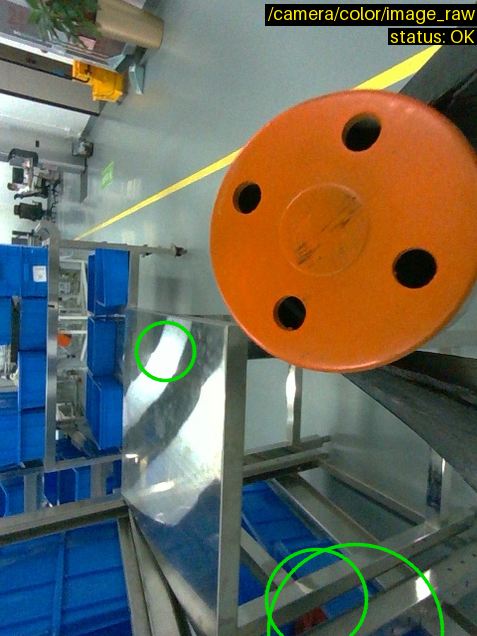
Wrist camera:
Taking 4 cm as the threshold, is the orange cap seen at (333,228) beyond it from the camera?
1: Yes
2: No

1: Yes

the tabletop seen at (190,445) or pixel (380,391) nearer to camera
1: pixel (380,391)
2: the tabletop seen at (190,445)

1: pixel (380,391)

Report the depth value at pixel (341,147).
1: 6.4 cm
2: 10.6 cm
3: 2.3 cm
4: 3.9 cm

1: 6.4 cm

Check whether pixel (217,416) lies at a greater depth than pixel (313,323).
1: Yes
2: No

1: Yes

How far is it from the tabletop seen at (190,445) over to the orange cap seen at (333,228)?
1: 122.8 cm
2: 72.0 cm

2: 72.0 cm

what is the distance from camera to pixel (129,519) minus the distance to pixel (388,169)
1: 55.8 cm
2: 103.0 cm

2: 103.0 cm

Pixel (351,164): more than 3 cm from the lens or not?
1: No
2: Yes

2: Yes

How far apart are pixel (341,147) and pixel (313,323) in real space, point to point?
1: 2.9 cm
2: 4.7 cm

1: 2.9 cm

